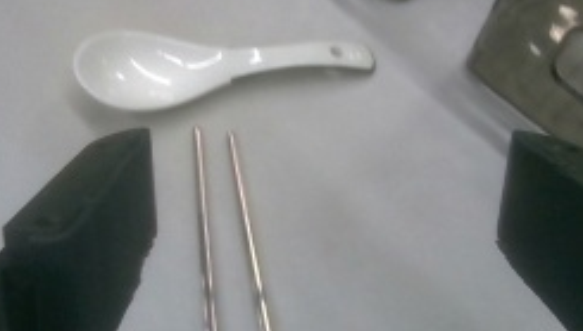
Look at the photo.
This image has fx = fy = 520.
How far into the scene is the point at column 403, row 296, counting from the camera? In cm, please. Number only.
20.3

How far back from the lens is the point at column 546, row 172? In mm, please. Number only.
88

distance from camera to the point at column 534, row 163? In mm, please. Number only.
91

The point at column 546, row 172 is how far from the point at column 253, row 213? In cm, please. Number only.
14.0

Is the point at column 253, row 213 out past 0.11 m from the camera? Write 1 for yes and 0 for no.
1

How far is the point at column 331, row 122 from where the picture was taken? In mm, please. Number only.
234

